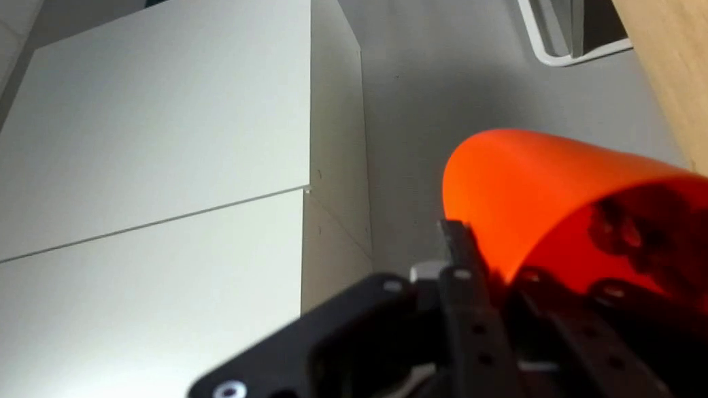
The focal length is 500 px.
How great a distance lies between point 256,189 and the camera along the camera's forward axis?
826 millimetres

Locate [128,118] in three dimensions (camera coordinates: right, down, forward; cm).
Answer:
(-46.6, -16.7, 104.8)

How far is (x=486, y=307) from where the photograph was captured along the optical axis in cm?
10.7

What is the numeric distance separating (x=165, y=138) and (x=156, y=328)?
381mm

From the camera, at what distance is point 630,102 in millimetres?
971

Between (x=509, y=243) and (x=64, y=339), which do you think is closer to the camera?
(x=509, y=243)

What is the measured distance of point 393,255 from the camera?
102.3cm

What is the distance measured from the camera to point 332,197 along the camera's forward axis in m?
0.904

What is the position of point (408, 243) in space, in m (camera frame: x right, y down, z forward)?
(0.112, 0.093, 1.023)

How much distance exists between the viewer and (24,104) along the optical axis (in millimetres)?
1226

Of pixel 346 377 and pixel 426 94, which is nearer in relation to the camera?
pixel 346 377

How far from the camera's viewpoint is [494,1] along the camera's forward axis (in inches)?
48.86

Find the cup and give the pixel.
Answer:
[533,179]

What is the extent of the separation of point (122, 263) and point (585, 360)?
0.886 metres

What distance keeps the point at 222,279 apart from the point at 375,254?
0.371 metres

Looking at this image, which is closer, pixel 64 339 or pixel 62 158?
pixel 64 339

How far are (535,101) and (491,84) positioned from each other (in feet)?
0.374

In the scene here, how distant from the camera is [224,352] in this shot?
0.699m
